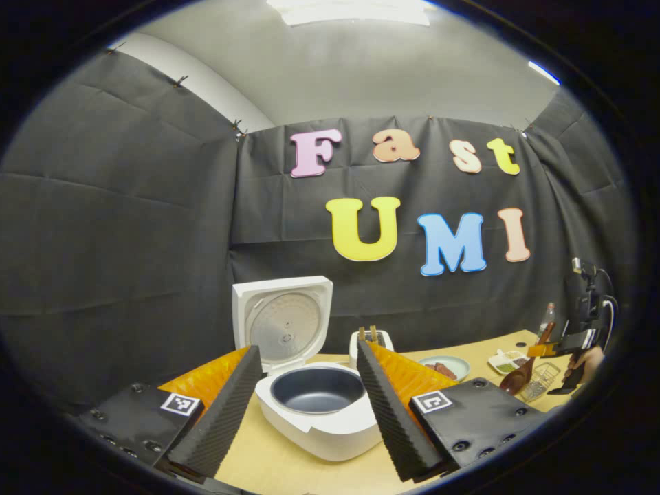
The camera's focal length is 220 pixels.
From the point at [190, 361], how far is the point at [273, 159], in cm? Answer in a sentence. In the real scene, the point at [190, 361] and the point at [273, 159] are separated by 129.2 centimetres, point to point.
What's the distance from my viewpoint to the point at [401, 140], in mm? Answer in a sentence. In this image, the depth of the point at [401, 140] is roughly 1060 millimetres.
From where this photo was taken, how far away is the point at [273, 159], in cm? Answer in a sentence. The distance from the camera to the point at [273, 159] is 118.3 centimetres.
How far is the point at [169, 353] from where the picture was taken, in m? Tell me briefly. The point at [169, 353] sits 0.598 metres from the camera.
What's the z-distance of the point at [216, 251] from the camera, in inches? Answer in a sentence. The distance between the lens and the point at [216, 251] is 39.3 inches.
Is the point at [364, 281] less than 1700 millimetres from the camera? Yes.
